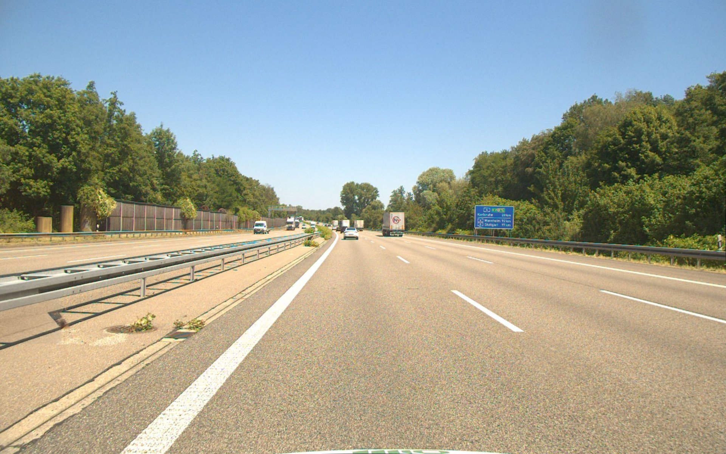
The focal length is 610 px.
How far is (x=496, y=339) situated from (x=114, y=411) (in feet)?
17.3

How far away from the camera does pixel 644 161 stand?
2858 inches

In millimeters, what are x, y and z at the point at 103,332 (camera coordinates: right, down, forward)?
(-3813, 1490, 8751)

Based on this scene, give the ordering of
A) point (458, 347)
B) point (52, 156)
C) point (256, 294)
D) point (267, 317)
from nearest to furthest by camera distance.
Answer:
point (458, 347) → point (267, 317) → point (256, 294) → point (52, 156)

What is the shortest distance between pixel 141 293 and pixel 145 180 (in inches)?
2582

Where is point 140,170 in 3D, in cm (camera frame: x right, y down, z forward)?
(-2679, -588, 7162)

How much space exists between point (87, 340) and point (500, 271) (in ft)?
52.0

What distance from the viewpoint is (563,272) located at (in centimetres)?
2102

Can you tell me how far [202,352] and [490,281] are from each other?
37.1 ft

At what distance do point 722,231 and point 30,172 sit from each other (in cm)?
4908

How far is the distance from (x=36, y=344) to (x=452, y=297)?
27.0 ft

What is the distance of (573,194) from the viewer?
55.5 metres

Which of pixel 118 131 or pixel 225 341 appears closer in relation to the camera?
pixel 225 341

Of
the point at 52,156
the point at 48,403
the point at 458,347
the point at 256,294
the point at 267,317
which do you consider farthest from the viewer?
the point at 52,156

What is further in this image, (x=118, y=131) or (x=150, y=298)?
(x=118, y=131)

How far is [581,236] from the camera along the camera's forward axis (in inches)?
1724

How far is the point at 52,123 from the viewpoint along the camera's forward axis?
170 ft

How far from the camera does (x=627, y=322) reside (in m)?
9.95

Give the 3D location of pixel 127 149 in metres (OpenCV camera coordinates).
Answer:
(-27.95, -8.15, 70.75)

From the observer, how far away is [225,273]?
1932 cm

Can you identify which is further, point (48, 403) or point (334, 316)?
point (334, 316)

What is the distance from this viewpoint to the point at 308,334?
873 cm

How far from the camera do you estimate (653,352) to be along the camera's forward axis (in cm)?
758
